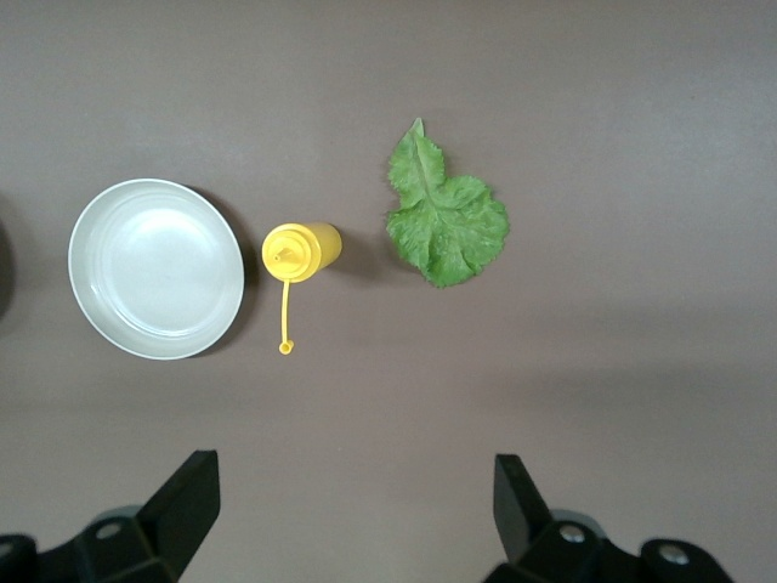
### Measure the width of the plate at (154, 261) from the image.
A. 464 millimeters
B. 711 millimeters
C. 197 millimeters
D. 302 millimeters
C

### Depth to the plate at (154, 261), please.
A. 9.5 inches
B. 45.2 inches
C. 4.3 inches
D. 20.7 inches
D

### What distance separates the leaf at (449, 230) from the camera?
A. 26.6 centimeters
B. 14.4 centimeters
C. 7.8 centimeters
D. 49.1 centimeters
D

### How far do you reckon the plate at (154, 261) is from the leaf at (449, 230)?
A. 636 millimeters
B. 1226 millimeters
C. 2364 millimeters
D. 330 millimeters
D

